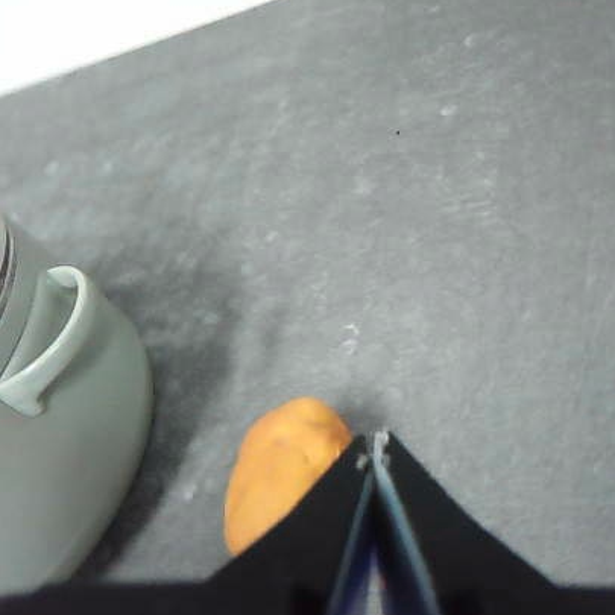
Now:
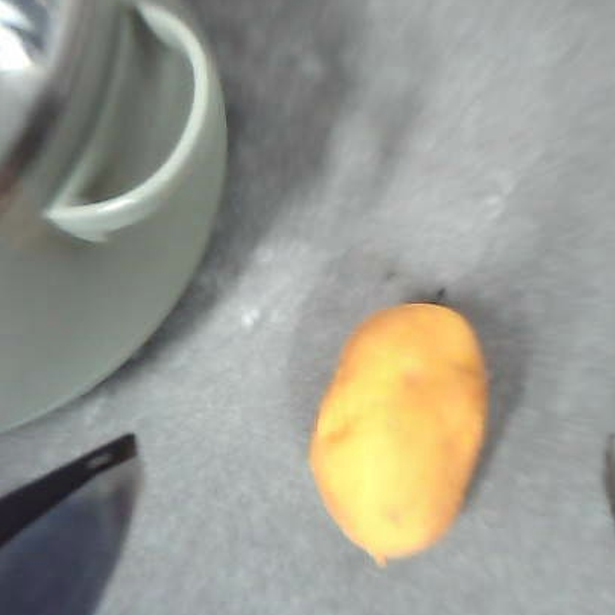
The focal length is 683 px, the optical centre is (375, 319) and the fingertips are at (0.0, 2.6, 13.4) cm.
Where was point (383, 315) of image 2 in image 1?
[263, 420]
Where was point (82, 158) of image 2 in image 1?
[13, 354]
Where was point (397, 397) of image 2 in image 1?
[269, 455]
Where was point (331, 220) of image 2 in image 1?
[240, 402]
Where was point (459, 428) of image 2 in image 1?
[321, 462]
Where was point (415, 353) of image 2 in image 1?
[280, 424]
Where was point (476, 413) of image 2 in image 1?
[333, 450]
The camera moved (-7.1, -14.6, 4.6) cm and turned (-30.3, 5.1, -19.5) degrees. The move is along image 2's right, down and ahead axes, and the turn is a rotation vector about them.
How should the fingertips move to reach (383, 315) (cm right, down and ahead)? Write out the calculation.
Same point in image 1: (263, 420)
Lens distortion: small
Without the rotation = (263, 420) rotated by (30.3, -5.1, 19.5) degrees = (223, -12)
Shift in y = -12 - 315 = -327 px
Pixels from centre = -12 - 319 = -331 px
Depth = (focal length · move down - pixels from centre · move ahead) / shift = (683 · (-14.6) - (-331) · 4.6) / (-327) = (-9971.8 - (-1522.6)) / (-327) = -8449.2 / (-327) = 25.8 cm
Right of the camera = (x - centre x) · depth / focal length = (383 - 375) · 25.8 / 683 = 0.3 cm
Down from the camera = (y - centre y) · depth / focal length = (315 - 319) · 25.8 / 683 = -0.2 cm
Offset = (right, down, depth) - fingertips = (0.3, -0.2, 25.8) - (0.0, 2.6, 13.4) = (0.3, -2.8, 12.4) cm
Between the fingers? no
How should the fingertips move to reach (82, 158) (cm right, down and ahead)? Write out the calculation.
Same point in image 1: (13, 354)
Lens distortion: small
Without the rotation = (13, 354) rotated by (30.3, -5.1, 19.5) degrees = (-65, -217)
Shift in y = -217 - 158 = -375 px
Pixels from centre = -217 - 319 = -536 px
Depth = (focal length · move down - pixels from centre · move ahead) / shift = (683 · (-14.6) - (-536) · 4.6) / (-375) = (-9971.8 - (-2465.6)) / (-375) = -7506.2 / (-375) = 20.0 cm
Right of the camera = (x - centre x) · depth / focal length = (82 - 375) · 20.0 / 683 = -8.6 cm
Down from the camera = (y - centre y) · depth / focal length = (158 - 319) · 20.0 / 683 = -4.7 cm
Offset = (right, down, depth) - fingertips = (-8.6, -4.7, 20.0) - (0.0, 2.6, 13.4) = (-8.6, -7.3, 6.6) cm
Between the fingers? no
